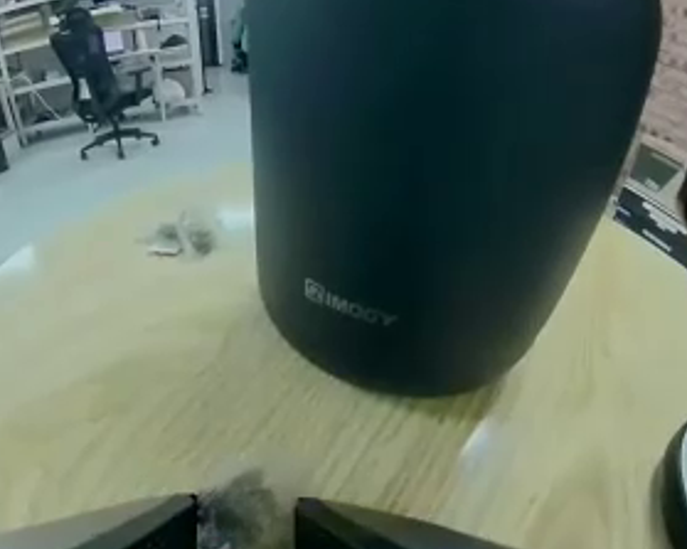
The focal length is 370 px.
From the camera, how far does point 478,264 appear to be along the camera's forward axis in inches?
4.16

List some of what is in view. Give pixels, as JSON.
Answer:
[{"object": "tea bag", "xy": [247, 523]}]

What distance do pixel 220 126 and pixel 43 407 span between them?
3578 millimetres

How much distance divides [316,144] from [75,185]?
276.0 centimetres

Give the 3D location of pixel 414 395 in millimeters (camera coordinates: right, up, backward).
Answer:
(29, -47, -145)

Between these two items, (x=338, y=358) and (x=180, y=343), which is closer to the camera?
(x=338, y=358)

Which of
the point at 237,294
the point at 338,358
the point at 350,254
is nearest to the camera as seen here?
the point at 350,254

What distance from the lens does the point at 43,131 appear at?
3278 millimetres

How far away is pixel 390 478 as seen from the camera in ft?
0.391

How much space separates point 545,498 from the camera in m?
0.119

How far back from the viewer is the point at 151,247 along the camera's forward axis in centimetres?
22.1

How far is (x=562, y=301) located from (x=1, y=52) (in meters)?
4.683

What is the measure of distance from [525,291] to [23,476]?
0.619 feet

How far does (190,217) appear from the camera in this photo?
0.234 meters

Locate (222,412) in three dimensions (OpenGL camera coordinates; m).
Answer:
(-0.046, -0.054, -0.133)

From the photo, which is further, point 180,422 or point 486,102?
point 180,422

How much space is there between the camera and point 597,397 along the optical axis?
16.1 cm

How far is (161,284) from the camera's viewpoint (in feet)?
0.634
